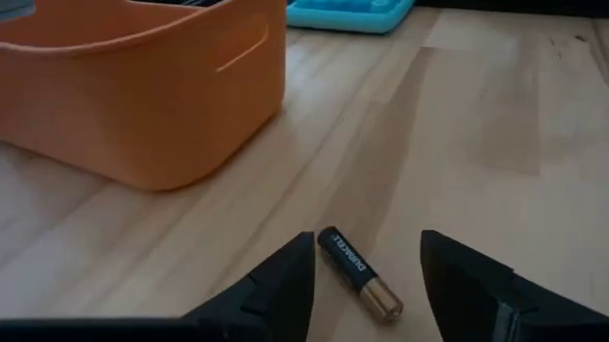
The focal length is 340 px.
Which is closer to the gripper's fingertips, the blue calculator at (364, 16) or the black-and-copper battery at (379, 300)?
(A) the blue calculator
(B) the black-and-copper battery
B

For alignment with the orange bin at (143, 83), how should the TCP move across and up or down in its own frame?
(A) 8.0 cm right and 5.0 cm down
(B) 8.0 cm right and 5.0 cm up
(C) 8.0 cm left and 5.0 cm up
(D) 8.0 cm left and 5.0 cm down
C

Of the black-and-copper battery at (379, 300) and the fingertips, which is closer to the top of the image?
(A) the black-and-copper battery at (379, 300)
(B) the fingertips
B

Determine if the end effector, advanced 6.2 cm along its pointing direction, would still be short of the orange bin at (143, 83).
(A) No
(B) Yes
A

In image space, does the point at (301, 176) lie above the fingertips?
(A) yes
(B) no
A

